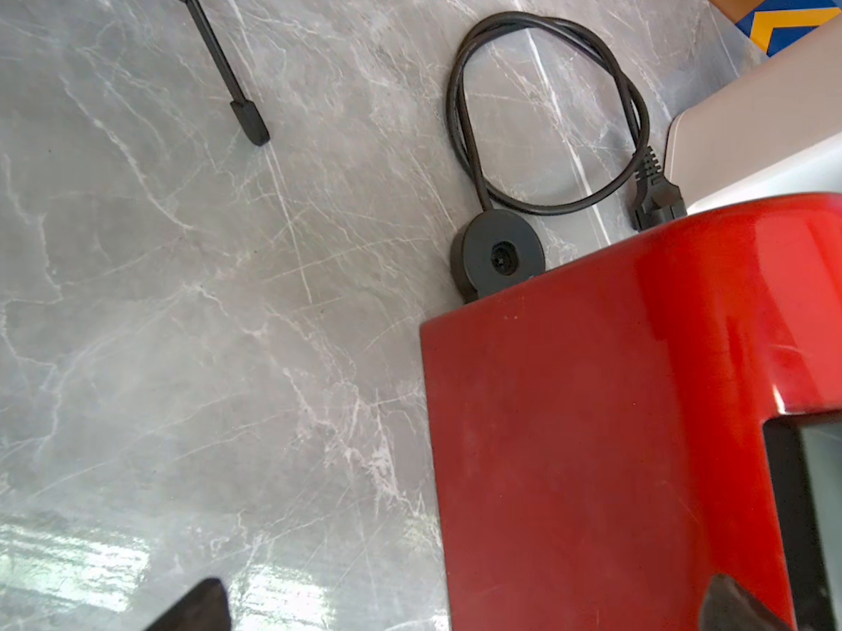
**How far away from the fingertips is the glossy red appliance?**
8.9 centimetres

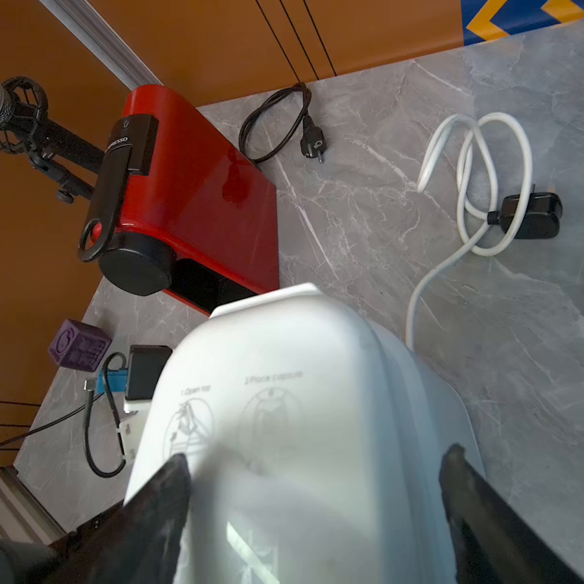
**How far away from the fingertips is the black plug near column 312, row 135?**
44.5 centimetres

